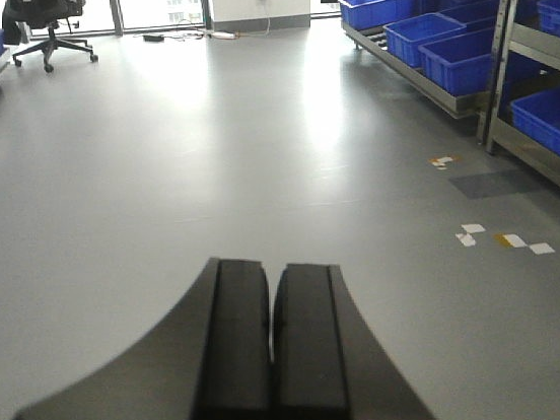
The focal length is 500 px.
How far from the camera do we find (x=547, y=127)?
1773mm

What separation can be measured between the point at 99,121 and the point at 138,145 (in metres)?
0.478

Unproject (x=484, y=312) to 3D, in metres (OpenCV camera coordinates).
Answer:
(0.557, 0.281, 1.417)

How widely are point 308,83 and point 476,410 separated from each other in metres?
2.356

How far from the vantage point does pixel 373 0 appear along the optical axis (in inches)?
138.33

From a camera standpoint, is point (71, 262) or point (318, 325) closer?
point (318, 325)

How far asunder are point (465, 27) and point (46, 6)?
296.1 centimetres

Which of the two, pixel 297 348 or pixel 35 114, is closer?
pixel 297 348

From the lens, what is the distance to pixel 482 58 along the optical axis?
2.095 meters

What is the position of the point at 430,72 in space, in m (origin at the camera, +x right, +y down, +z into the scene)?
(0.706, -0.648, 2.363)

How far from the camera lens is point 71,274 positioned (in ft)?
5.306

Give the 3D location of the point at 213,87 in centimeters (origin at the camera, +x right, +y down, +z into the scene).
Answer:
(-43.0, -78.9, 317.1)

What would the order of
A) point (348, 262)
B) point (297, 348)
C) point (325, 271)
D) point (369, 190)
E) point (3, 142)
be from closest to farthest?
point (297, 348) → point (325, 271) → point (348, 262) → point (369, 190) → point (3, 142)

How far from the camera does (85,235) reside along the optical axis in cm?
180.5

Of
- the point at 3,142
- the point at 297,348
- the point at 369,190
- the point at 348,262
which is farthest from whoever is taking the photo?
the point at 3,142

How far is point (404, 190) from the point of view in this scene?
1.983 metres

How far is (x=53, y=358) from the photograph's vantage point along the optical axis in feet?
4.355

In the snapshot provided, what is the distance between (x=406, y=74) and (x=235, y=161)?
3.498 ft

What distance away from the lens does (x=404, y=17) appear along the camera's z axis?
337.2 cm

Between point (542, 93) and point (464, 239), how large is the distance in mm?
696

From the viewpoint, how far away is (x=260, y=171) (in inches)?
85.23

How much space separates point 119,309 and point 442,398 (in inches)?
35.47

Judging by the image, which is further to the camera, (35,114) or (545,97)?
(35,114)
